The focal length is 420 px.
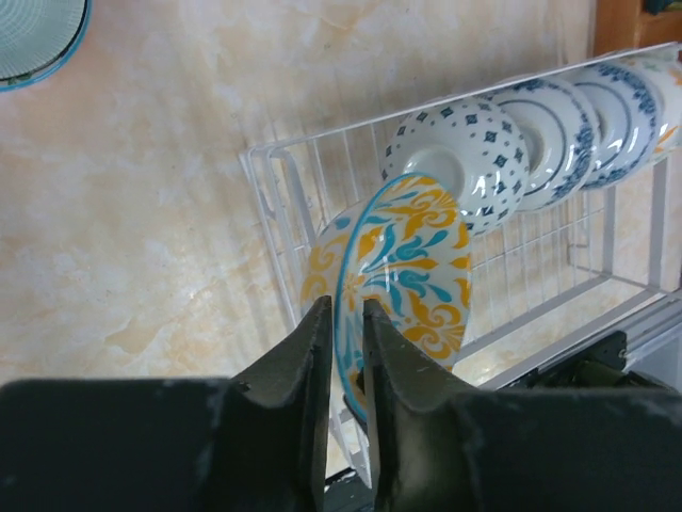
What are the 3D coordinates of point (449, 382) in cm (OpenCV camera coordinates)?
(1.9, 2.4, 7.8)

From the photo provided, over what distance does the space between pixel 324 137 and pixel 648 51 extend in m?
0.308

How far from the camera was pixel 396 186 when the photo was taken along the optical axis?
204 mm

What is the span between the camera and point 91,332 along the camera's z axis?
33.1 cm

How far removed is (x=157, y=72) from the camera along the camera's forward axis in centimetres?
30.8

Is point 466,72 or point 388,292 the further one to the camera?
point 466,72

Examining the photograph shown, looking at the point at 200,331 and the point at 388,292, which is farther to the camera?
the point at 200,331

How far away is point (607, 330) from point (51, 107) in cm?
73.6

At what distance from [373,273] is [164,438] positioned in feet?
0.632

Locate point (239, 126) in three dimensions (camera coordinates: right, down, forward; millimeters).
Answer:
(-88, -107, 341)

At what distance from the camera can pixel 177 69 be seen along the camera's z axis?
313mm

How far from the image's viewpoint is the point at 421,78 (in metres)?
0.400

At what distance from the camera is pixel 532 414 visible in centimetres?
3.2

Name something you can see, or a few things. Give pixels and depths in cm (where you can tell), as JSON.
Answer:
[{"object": "yellow-and-teal patterned ceramic bowl", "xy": [410, 267], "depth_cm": 23.0}, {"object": "racked blue-and-white ceramic bowls", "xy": [533, 128], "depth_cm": 31.0}, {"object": "pale wire dish rack", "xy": [279, 213]}]

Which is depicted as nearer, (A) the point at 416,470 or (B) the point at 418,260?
(A) the point at 416,470

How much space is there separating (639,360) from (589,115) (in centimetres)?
55.3

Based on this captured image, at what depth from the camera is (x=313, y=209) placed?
386mm

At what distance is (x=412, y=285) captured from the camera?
0.230 metres
